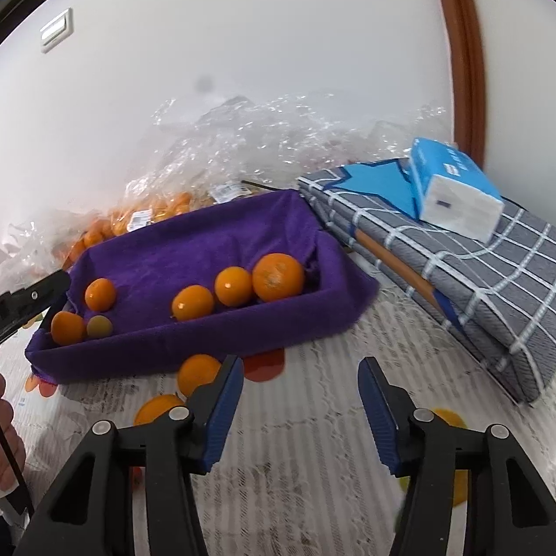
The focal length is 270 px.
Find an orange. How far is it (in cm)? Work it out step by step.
Position in the image: (278, 274)
Edge pixels: (252, 281), (303, 269)
Size in pixels = √((303 − 252)² + (281 − 269)²) = 52 px
Physical size ≈ 4.1 cm
Distance = focal length × physical size ÷ size in pixels = 270 × 4.1 ÷ 52 = 21.3 cm
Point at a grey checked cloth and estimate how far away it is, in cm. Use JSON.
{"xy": [518, 294], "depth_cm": 16.5}
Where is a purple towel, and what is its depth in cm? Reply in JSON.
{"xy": [152, 262], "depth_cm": 30.6}
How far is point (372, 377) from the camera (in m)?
0.10
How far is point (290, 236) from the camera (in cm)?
28.1
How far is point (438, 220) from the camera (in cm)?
24.1
